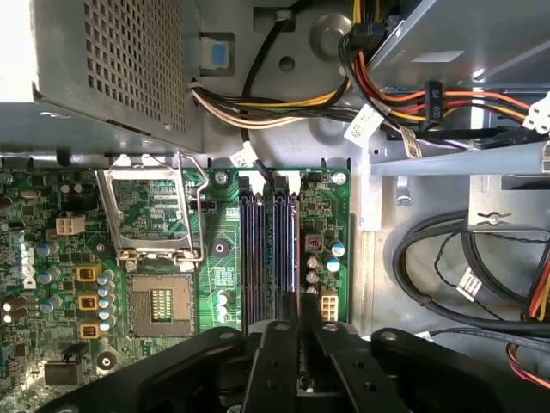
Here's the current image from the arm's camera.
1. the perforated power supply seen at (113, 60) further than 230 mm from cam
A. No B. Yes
A
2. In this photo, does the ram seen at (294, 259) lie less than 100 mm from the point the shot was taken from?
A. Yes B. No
B
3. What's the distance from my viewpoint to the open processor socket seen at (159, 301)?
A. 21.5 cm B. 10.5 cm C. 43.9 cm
A
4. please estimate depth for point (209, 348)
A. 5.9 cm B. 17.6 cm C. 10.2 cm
C
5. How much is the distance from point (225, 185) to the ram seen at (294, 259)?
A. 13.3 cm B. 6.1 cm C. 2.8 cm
B
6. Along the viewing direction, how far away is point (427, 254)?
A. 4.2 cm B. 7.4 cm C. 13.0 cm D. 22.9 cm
D
